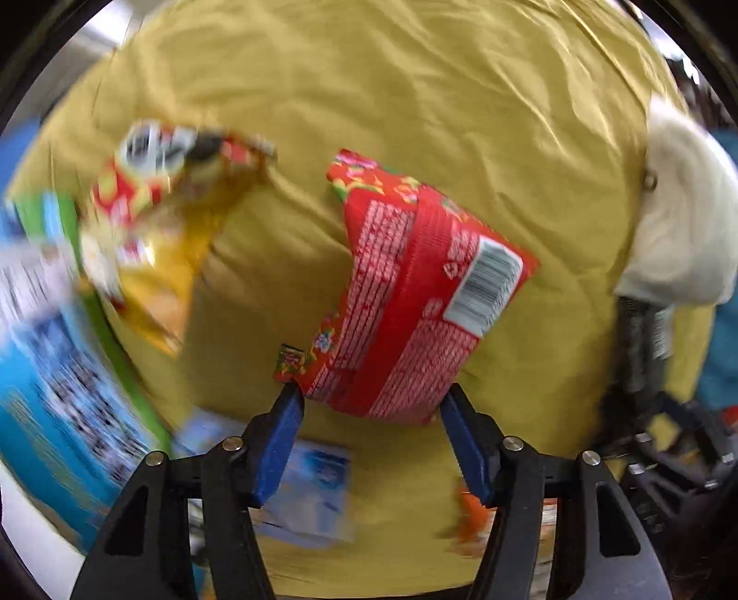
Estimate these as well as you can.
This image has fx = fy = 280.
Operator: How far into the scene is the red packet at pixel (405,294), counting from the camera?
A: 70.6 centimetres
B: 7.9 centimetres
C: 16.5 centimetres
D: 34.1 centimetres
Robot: B
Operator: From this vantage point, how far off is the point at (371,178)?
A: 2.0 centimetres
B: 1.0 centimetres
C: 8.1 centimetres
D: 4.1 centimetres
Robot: C
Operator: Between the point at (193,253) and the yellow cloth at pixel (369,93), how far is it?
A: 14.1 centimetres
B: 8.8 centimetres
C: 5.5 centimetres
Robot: B
